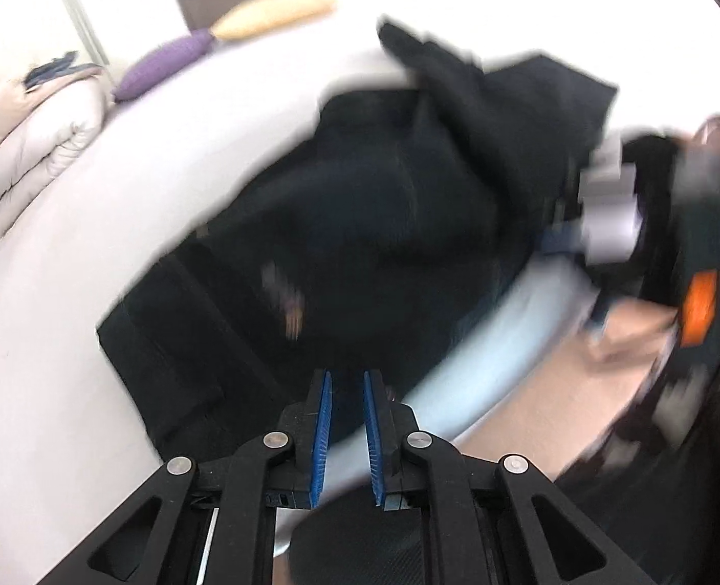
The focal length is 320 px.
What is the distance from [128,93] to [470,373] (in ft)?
4.25

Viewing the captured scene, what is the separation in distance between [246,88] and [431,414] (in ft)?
2.15

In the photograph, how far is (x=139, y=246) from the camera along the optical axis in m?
0.31

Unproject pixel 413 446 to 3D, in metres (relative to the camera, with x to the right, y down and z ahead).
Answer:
(0.014, 0.039, 0.074)

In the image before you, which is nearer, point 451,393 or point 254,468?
point 254,468

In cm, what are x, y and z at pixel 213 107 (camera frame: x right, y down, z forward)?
(-28.3, -36.3, 49.7)

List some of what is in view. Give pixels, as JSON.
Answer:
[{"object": "white bed", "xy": [48, 377]}]

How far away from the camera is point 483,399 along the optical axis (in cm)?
17.8

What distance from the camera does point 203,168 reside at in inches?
14.50

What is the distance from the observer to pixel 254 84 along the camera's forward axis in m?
0.52

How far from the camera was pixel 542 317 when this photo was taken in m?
0.19

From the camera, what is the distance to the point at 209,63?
78.2 cm

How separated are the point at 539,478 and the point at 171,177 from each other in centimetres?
49.5

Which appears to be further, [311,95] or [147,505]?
[311,95]

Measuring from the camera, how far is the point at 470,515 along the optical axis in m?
0.05

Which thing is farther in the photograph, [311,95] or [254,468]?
[311,95]

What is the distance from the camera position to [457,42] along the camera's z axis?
51.6 centimetres

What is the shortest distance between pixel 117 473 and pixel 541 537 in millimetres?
302
